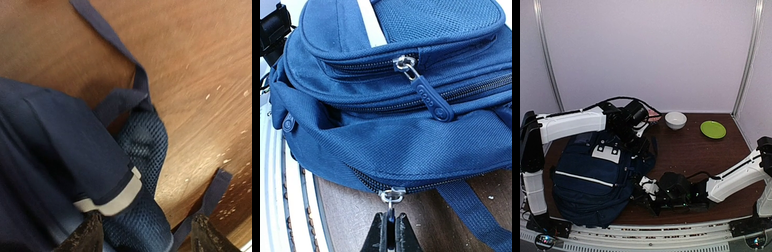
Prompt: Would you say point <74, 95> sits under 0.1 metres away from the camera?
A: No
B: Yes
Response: A: No

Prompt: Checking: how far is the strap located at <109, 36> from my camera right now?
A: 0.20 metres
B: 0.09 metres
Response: A: 0.20 metres

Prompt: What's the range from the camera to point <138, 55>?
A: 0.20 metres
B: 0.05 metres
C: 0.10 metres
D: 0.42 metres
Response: A: 0.20 metres

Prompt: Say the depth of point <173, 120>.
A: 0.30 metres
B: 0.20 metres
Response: B: 0.20 metres

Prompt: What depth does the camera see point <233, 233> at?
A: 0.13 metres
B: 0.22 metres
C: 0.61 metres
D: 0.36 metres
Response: B: 0.22 metres

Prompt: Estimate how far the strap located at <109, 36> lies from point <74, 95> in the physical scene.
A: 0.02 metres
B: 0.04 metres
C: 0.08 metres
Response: C: 0.08 metres

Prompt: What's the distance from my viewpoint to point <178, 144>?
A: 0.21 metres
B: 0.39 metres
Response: A: 0.21 metres

